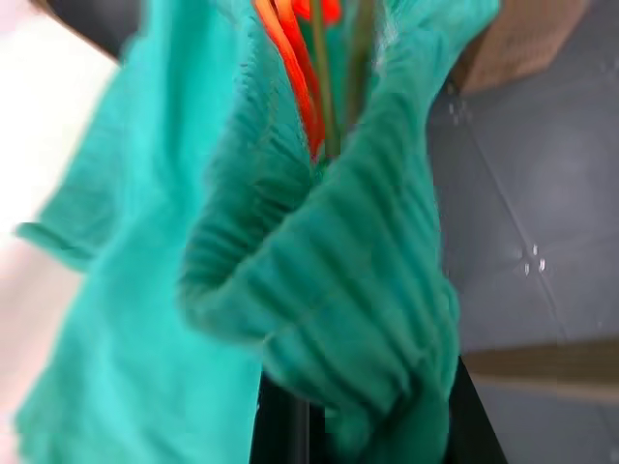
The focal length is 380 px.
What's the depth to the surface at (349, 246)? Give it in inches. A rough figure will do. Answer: 3 inches, roughly.
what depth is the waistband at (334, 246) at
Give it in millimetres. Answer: It's 76 millimetres away.
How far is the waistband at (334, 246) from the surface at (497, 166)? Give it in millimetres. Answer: Roughly 1089 millimetres in a straight line.
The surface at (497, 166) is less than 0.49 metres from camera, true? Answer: no
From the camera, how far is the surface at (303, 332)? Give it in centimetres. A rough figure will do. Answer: That's 7 centimetres.
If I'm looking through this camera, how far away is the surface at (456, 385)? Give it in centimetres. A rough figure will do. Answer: The depth is 7 centimetres.
